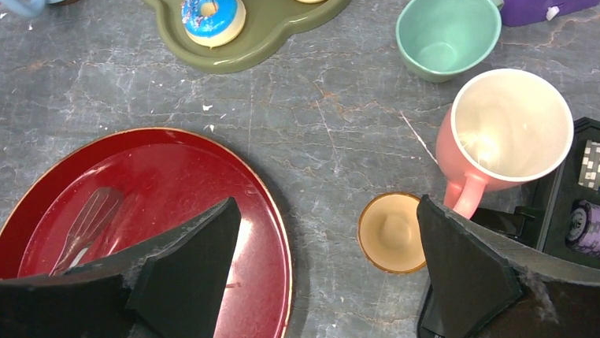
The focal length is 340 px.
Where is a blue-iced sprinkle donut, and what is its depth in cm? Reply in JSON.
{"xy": [204, 26], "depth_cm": 35.8}
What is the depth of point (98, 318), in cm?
5.9
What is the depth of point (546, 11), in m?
0.346
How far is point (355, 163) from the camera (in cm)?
34.3
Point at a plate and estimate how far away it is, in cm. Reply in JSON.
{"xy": [174, 172], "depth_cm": 35.5}
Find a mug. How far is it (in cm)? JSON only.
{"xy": [450, 22], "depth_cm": 34.1}
